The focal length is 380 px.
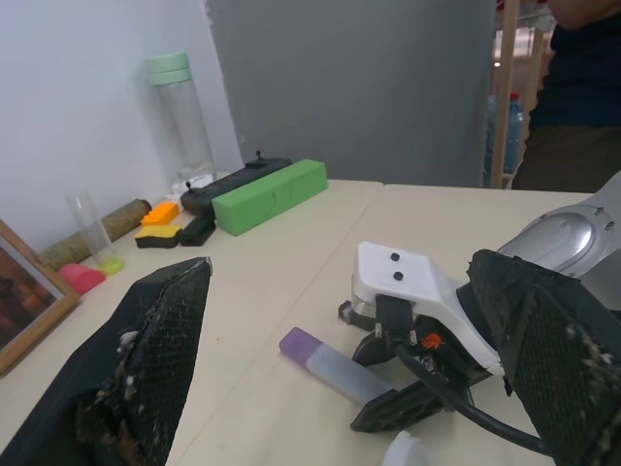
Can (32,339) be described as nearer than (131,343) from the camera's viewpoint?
No

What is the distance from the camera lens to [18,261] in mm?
506

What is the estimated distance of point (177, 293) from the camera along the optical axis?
78mm

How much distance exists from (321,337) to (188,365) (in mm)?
331

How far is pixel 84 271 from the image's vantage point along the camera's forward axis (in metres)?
0.579

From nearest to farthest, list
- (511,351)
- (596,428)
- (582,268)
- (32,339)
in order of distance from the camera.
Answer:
(596,428), (511,351), (582,268), (32,339)

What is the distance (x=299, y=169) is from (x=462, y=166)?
414 millimetres

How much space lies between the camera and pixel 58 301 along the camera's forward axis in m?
0.525

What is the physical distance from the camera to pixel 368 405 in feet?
0.949

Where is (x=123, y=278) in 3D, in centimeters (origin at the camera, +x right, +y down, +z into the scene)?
(-28.7, 6.6, 58.7)

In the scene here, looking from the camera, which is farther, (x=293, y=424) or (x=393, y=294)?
(x=293, y=424)

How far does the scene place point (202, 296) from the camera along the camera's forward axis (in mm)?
96

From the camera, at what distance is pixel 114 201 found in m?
0.735

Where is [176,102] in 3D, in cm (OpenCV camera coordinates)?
(-26.1, -25.3, 74.0)

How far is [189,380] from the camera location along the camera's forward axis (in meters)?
0.085

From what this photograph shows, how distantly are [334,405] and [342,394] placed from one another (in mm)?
12

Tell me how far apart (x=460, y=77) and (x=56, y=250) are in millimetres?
863

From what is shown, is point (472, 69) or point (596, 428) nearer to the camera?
point (596, 428)

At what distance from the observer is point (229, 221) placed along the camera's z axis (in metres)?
0.642

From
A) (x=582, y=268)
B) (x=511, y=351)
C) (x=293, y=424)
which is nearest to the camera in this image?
(x=511, y=351)

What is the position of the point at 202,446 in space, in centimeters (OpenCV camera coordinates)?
(-9.1, 17.4, 31.7)

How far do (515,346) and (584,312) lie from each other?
0.059 feet

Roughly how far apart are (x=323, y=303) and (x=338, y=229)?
0.595 ft
